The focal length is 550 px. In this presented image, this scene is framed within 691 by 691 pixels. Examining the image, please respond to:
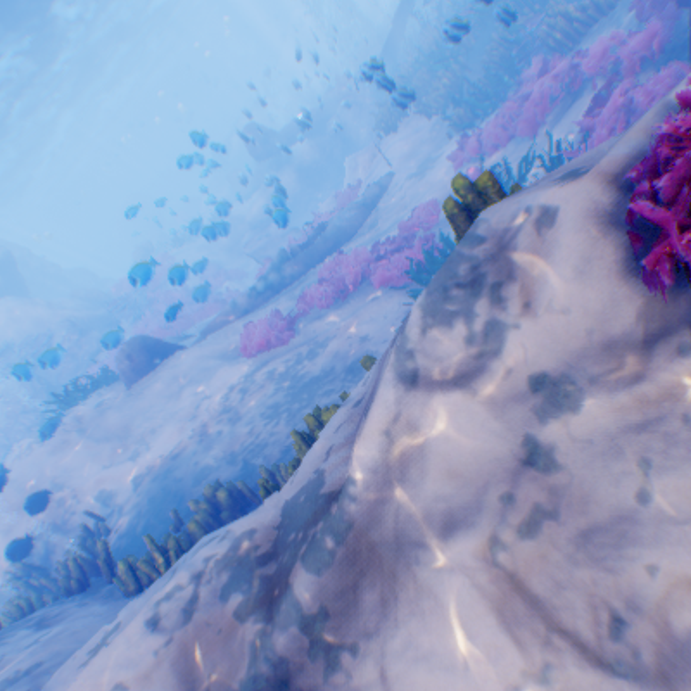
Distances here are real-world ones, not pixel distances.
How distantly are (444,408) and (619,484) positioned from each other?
0.91 meters

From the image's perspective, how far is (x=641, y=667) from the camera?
2126mm

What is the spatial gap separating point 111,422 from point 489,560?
12.8 metres

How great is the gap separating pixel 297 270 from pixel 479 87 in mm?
7993

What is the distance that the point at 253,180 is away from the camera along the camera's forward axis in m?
37.6

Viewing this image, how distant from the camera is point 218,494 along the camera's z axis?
8444mm

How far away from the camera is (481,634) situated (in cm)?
242

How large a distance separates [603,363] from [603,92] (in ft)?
33.1

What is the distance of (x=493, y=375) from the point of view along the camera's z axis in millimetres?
2827

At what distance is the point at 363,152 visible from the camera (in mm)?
21426

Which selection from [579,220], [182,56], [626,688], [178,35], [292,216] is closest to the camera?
[626,688]

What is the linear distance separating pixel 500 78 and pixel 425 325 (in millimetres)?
15668

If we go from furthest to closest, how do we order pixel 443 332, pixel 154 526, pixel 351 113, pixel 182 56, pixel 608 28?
1. pixel 182 56
2. pixel 351 113
3. pixel 608 28
4. pixel 154 526
5. pixel 443 332

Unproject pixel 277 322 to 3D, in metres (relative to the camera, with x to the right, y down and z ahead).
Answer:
(-1.57, -0.44, 12.96)

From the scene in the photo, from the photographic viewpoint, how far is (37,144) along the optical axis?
46683 millimetres

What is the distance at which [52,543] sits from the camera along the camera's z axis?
11708 mm

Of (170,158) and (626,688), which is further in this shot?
(170,158)

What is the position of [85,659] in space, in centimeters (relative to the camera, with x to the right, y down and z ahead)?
(-194, 235, 385)

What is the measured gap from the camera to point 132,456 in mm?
12434

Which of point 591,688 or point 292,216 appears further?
point 292,216

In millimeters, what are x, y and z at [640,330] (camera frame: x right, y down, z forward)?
(1376, -51, 2599)

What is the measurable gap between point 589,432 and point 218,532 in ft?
9.92

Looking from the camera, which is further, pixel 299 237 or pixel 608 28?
pixel 299 237
